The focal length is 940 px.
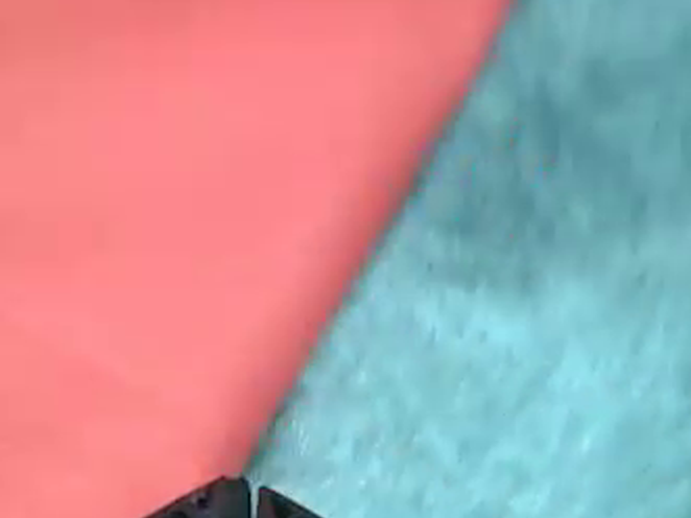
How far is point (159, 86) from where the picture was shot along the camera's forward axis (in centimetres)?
16.0

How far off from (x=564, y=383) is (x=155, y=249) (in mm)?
80

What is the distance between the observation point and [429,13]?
157 mm

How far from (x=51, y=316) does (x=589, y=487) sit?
0.11 m

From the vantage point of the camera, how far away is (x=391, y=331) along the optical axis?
17.4 centimetres

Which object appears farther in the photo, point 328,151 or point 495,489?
point 495,489

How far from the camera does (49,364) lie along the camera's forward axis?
0.18 meters

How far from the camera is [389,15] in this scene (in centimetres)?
15.7

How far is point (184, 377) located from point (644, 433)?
0.293ft

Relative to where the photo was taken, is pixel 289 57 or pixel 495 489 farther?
pixel 495 489

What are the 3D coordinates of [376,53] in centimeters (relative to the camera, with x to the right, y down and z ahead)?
(0.5, -3.3, 15.9)

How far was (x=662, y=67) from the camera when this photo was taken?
0.528 feet

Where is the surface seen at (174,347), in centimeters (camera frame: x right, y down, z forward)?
(-3.2, 1.7, 17.6)

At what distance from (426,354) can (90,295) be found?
0.06 metres

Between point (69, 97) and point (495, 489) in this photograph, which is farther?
point (495, 489)

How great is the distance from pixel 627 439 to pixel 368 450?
5.0 centimetres

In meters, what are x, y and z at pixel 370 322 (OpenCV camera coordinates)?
(0.005, 0.012, 0.174)

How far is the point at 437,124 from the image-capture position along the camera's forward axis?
0.16 m

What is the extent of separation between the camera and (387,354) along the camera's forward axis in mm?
176

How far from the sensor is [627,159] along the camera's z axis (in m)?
0.17
